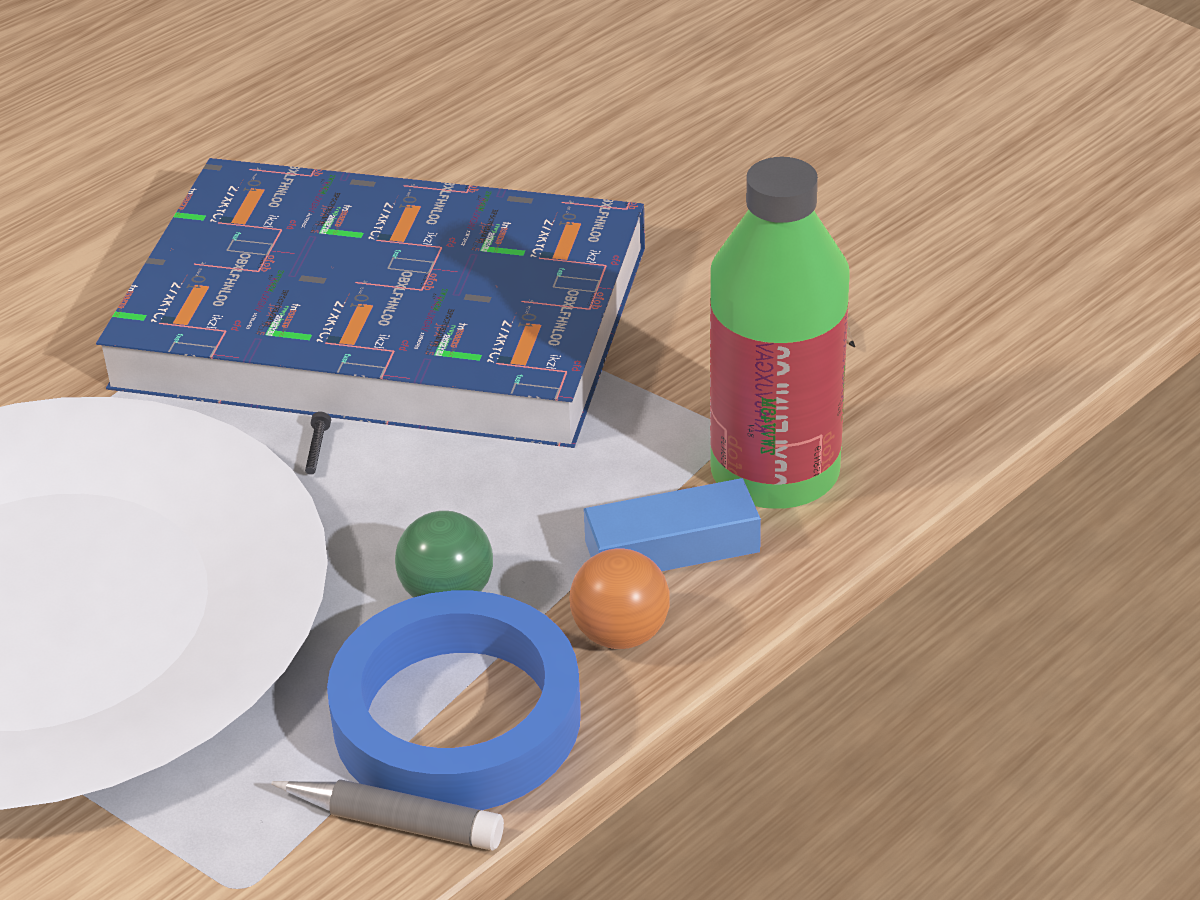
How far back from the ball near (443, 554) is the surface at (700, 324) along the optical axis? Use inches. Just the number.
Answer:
6.9
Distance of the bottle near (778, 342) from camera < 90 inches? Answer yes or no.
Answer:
yes
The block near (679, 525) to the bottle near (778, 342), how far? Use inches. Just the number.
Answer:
3.7
